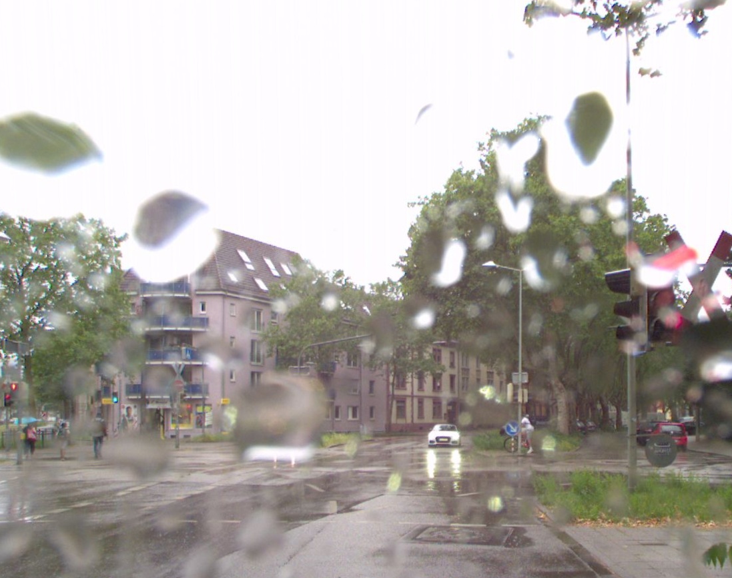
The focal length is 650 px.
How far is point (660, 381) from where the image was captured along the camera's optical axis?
6.91 m

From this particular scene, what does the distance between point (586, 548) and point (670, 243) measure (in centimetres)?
349

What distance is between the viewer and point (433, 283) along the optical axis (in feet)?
112

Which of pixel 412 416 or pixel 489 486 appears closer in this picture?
pixel 489 486

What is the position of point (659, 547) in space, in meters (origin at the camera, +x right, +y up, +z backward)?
(3.16, -2.71, -6.36)

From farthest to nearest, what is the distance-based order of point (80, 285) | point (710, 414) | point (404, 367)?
point (404, 367), point (710, 414), point (80, 285)

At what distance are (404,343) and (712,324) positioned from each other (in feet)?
186

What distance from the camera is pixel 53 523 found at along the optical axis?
9.43 metres

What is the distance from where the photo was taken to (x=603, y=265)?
283 inches

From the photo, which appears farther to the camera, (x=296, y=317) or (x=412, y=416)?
(x=412, y=416)

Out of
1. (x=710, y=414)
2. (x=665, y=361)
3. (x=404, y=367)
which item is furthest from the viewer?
(x=404, y=367)

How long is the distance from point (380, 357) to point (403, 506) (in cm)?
5396

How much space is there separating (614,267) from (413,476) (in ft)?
30.6

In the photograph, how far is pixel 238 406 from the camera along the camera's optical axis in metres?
55.2

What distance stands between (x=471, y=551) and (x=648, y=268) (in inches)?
843

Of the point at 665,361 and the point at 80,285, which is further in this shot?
the point at 80,285

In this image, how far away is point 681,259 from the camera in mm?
6955

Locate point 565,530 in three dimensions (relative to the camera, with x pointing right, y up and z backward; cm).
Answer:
(286, -337, -860)

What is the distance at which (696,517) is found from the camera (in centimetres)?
840

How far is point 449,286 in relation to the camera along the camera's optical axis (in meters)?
35.6

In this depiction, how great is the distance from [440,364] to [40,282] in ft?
126

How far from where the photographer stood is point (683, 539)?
22.4ft

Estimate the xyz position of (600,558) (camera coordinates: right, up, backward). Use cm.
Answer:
(252, -283, -638)
